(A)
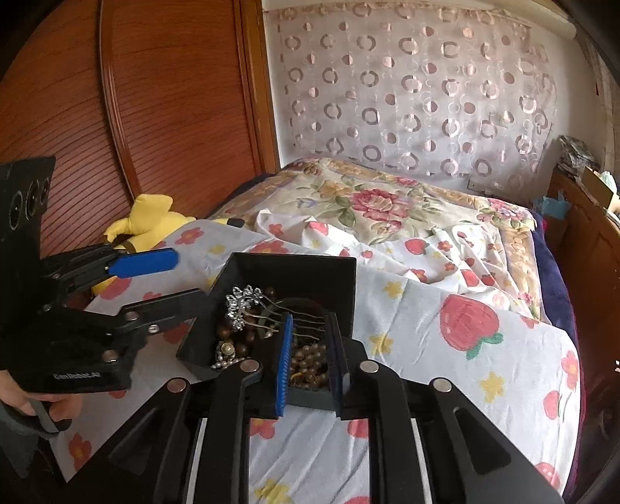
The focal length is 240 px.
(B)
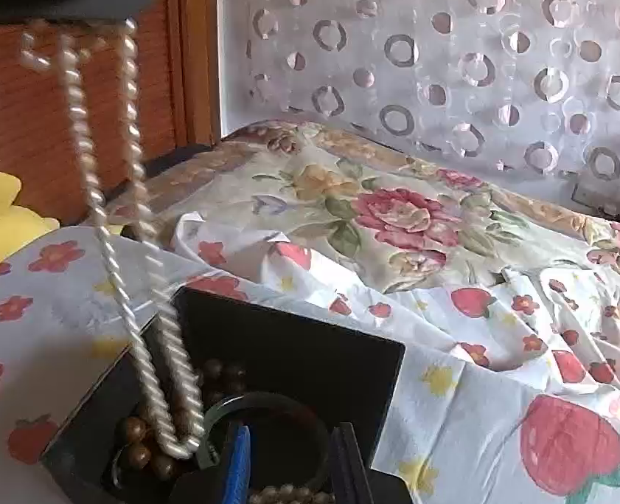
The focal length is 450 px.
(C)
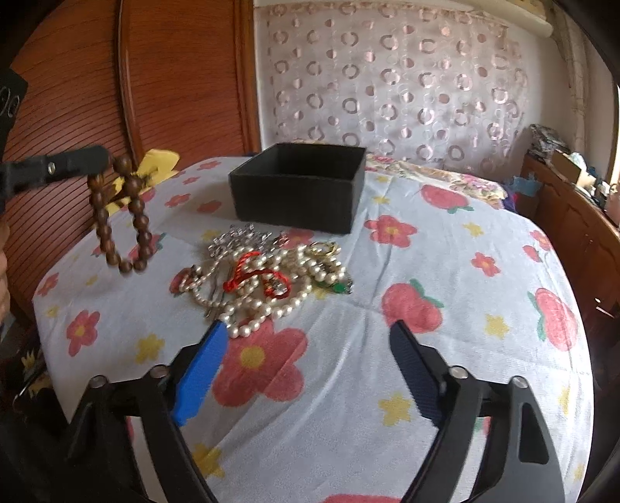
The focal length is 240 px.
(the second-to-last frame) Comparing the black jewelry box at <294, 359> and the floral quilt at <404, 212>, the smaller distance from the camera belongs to the black jewelry box.
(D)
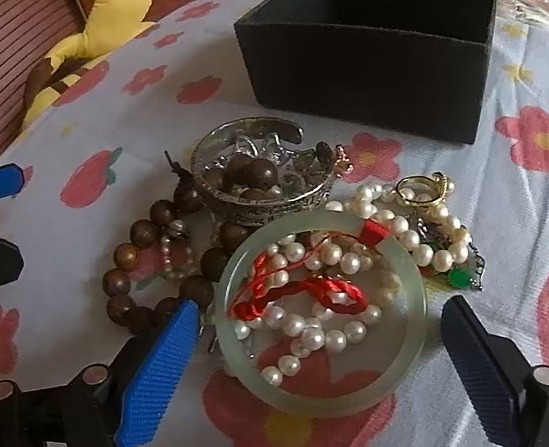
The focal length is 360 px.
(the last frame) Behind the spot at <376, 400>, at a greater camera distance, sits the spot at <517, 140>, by 0.049 m.
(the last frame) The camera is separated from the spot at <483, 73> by 0.116 m.
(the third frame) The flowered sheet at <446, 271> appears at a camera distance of 0.187 m.
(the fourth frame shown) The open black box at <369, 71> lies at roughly 0.144 m from the camera.
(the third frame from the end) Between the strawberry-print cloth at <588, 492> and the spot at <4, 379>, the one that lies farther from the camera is the spot at <4, 379>.
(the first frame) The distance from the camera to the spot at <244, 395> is 0.064 m.
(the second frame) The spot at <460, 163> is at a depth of 1.896 m.
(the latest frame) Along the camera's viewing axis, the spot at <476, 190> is 0.139 m out.
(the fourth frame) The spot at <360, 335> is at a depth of 0.115 m.
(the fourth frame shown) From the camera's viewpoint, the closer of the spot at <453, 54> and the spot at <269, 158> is the spot at <453, 54>.
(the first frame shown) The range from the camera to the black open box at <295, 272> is 0.230 m.
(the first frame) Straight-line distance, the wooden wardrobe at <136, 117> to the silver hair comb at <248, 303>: 0.833 m.
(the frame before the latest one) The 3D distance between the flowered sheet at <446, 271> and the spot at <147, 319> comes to 0.256 m.
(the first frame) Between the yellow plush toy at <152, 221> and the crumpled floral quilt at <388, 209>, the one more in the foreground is the yellow plush toy.
